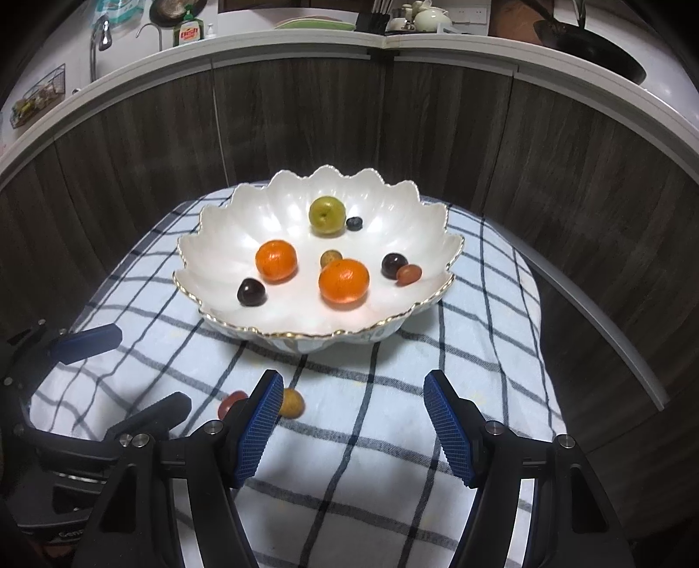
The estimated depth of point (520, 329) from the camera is 243 mm.
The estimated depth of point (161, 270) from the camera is 295 mm.
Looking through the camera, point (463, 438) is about 72 mm away.
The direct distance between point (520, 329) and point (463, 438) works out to 221 mm.
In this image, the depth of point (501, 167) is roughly 422 mm.
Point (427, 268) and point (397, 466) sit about 186 mm from each other.
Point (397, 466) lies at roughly 163 mm from the camera.
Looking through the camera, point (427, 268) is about 265 mm away.
